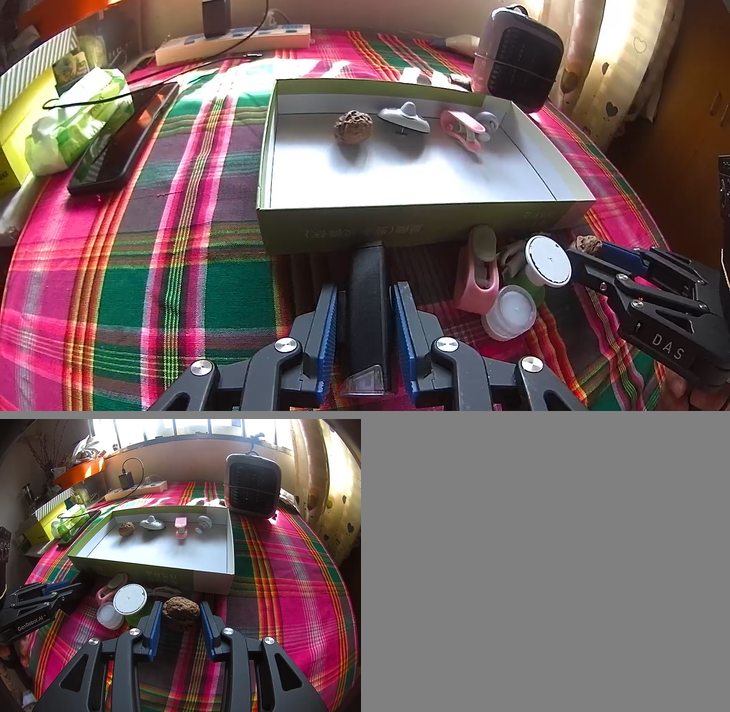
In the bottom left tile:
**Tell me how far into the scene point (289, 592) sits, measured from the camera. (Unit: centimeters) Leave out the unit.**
13.3

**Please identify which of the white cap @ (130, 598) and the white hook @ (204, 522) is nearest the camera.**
white cap

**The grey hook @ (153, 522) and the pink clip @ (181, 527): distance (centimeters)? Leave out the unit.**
5.7

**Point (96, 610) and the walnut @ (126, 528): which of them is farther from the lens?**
walnut @ (126, 528)

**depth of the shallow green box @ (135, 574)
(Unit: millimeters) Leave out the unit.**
154

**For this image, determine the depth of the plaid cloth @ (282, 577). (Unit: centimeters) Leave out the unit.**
14.9

